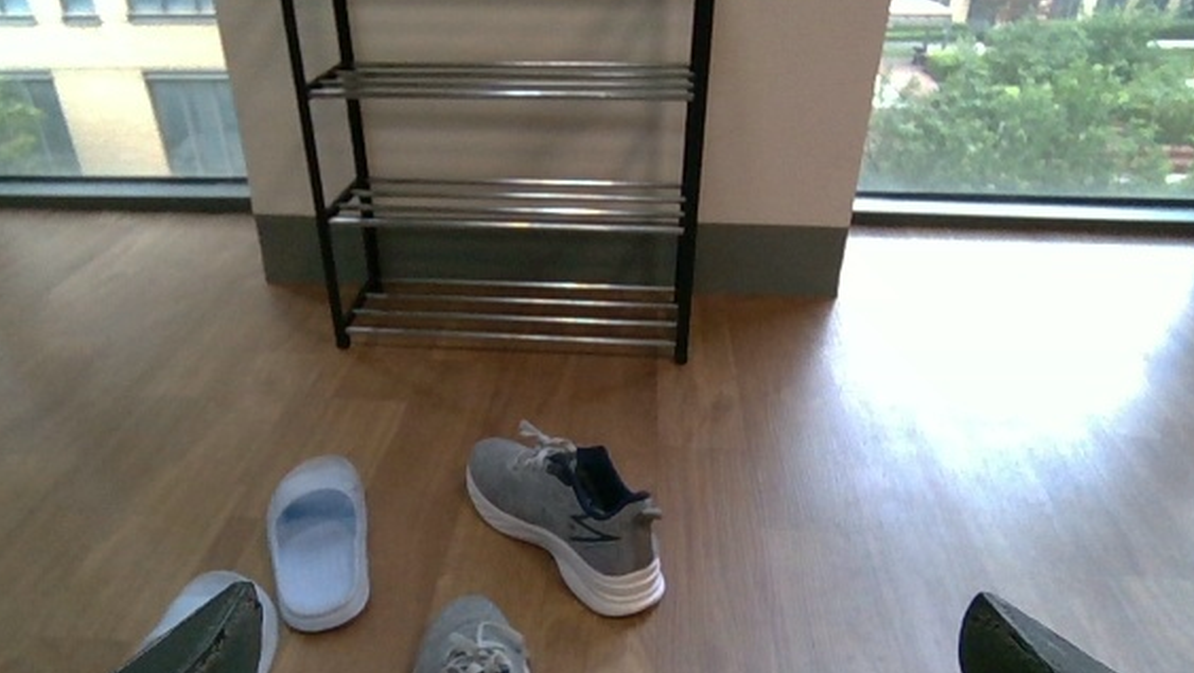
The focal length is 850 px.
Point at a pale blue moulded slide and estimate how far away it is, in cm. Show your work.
Position in the image: (319, 519)
Edges: (270, 546), (366, 542)
Size in the image = √((366 - 270)² + (546 - 542)²) = 96 px
Real size ≈ 9.5 cm
Distance from the camera = focal length × real size / size in the image = 850 × 9.5 / 96 = 84.1 cm
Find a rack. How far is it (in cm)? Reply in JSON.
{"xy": [611, 317], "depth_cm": 130.0}
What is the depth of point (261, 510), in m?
0.926
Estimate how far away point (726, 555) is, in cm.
86.0
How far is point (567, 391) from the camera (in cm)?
113.9
